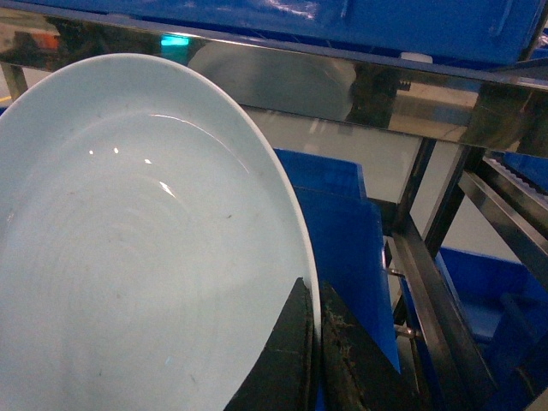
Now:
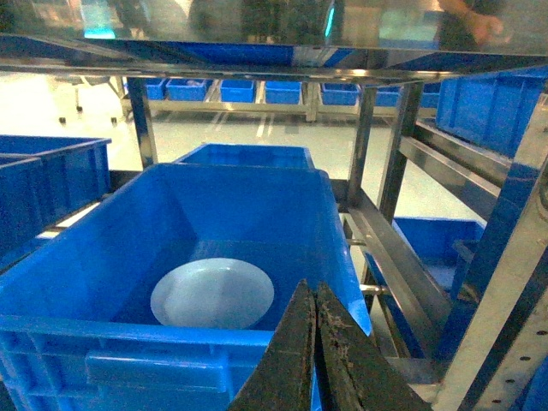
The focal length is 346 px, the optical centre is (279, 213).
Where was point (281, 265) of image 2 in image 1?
hidden
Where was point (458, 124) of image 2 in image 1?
[529, 166]
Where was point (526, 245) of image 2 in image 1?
out of view
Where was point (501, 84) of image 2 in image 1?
out of view
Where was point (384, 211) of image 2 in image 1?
[430, 243]
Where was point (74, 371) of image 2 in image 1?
hidden
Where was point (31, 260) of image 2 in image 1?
hidden
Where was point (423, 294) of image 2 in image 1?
[459, 350]
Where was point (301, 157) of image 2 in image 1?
[353, 174]
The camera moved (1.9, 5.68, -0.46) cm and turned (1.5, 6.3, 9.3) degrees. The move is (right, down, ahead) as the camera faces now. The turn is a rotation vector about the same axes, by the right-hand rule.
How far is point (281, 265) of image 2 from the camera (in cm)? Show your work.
Same point in image 1: hidden, so can't triangulate
Depth ≈ 64.2 cm
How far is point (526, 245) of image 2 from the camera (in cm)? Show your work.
Same point in image 1: out of view, so can't triangulate
Depth ≈ 32.7 cm
